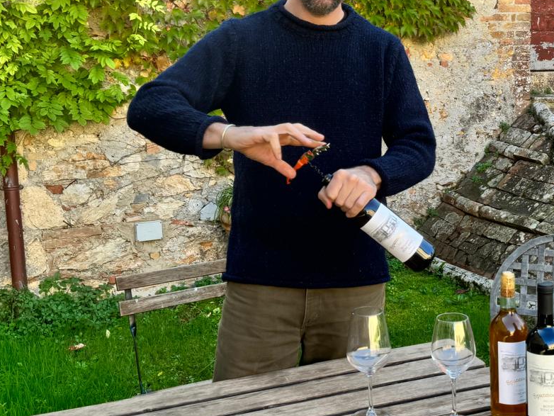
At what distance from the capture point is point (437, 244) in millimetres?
5805

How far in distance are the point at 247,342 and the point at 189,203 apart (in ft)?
10.4

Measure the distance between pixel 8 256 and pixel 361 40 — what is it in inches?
138

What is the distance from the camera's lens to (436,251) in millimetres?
5928

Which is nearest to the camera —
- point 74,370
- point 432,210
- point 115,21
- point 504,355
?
point 504,355

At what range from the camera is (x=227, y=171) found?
5487mm

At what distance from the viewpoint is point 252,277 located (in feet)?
7.71

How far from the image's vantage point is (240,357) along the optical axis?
2.40 m

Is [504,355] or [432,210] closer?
[504,355]

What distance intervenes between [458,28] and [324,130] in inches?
159

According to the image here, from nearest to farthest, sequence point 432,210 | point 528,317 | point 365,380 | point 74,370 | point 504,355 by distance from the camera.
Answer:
point 504,355 → point 365,380 → point 528,317 → point 74,370 → point 432,210

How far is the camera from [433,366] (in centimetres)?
219

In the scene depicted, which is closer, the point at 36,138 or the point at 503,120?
the point at 36,138

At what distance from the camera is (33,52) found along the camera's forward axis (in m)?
4.93

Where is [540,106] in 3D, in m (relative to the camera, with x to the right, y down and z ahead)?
(2.27, -0.87, 6.21)

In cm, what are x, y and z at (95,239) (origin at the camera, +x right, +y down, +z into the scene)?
(-121, 20, 529)

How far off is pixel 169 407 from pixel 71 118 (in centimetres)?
333

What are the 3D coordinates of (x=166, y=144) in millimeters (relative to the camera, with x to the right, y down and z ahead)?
(-317, -188, 2230)

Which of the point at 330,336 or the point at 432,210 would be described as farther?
the point at 432,210

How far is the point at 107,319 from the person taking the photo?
5.12 meters

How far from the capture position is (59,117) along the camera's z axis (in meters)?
4.98

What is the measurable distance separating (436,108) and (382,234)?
171 inches

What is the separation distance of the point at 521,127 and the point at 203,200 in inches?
109
